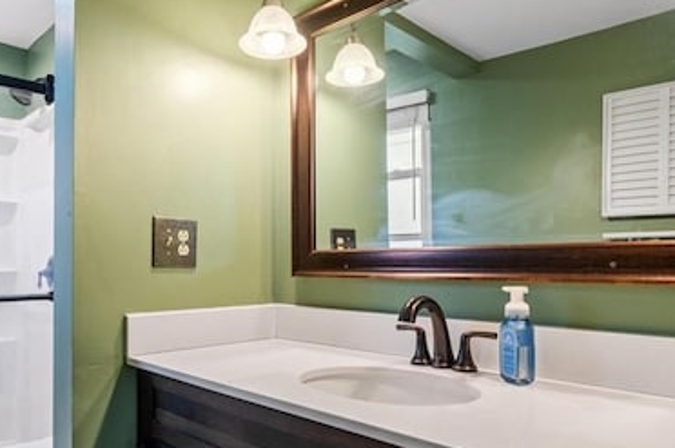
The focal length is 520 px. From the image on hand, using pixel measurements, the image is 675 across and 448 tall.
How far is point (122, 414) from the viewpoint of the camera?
1.20 meters

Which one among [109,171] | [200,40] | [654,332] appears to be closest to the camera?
[654,332]

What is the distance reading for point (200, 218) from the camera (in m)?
1.42

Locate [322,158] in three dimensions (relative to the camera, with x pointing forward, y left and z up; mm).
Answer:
(1554, 54, 189)

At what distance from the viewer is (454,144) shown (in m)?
1.30

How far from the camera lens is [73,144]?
45.9 inches

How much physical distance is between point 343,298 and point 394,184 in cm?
35

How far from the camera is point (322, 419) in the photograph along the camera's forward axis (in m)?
0.82

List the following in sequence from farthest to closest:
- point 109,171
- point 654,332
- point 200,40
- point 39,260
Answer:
point 39,260, point 200,40, point 109,171, point 654,332

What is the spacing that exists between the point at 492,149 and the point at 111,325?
991 millimetres

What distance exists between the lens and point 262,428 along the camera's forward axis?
94 centimetres

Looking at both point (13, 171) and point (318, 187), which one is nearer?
point (318, 187)

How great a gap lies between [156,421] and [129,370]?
15cm

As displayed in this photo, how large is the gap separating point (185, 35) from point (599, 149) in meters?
1.05

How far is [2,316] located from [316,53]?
208cm

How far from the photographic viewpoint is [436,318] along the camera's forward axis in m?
1.18

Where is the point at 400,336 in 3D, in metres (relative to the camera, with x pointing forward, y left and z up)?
(1.32, -0.15, -0.29)

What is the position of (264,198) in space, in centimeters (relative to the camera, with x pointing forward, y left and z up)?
(161, 24, 8)

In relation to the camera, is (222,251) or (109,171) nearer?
(109,171)

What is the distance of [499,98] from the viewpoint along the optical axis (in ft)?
4.10

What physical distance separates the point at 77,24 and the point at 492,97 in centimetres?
98

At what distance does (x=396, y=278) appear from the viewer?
135 centimetres
